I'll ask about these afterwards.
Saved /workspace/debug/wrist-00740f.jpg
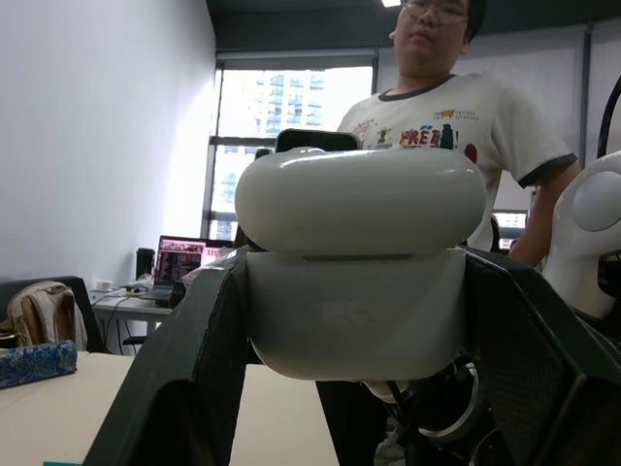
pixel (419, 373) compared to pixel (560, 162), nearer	pixel (419, 373)
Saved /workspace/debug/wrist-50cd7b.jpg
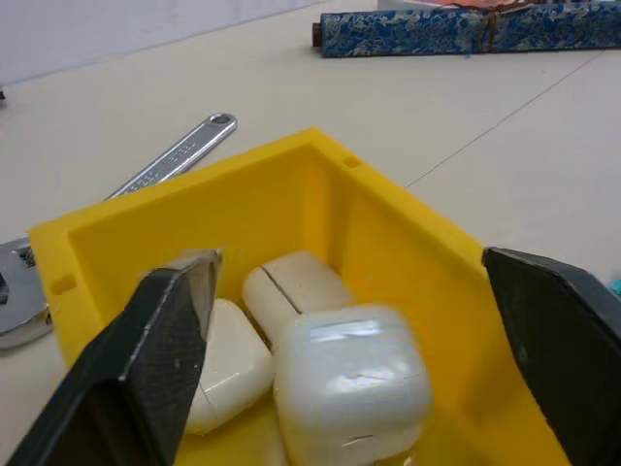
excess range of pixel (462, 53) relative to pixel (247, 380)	325 millimeters
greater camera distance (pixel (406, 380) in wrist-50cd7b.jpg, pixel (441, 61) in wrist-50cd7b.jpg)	pixel (441, 61) in wrist-50cd7b.jpg
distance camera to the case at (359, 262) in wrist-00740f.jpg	89 millimeters
